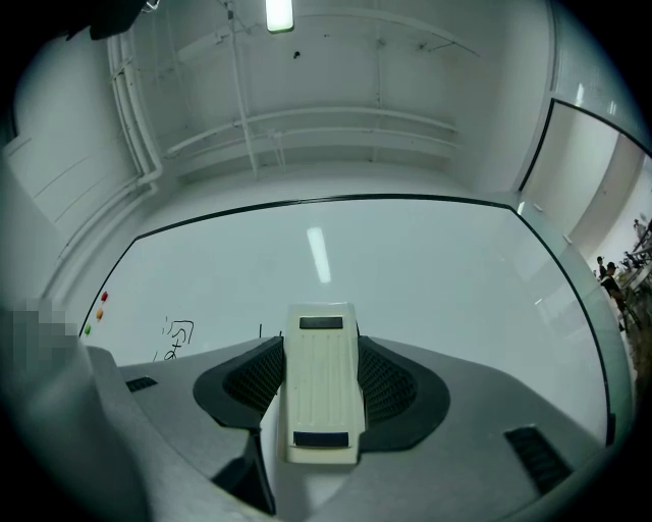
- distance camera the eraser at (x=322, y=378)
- 0.083 m
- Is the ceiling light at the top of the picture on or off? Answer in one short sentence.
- The ceiling light is on.
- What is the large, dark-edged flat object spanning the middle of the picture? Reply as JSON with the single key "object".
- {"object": "whiteboard"}
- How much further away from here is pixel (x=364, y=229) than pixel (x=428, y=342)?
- 0.106 m
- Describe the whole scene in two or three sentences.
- A wide-angle view shows a pale room with a large whiteboard that has a little black writing near its lower left and a few small coloured dots at its left edge. In the foreground, a cream rectangular block sits between two black gripper fingers. Pipes run along the wall and ceiling, and a glassy area at the right shows some people or dark clutter beyond.
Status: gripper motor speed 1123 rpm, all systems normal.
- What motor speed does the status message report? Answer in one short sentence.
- The reported gripper motor speed is 1123 rpm.
